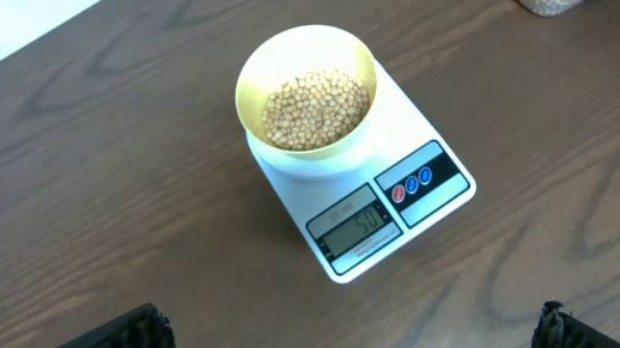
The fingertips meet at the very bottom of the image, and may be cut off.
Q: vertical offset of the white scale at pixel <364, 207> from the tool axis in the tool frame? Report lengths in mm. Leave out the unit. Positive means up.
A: -86
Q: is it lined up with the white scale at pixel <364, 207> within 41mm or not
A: No.
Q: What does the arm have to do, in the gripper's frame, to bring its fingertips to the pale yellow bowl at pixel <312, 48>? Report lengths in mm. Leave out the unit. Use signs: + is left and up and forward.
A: 37, 39, 295
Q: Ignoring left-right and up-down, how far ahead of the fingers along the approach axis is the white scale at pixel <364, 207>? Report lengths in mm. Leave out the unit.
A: 231
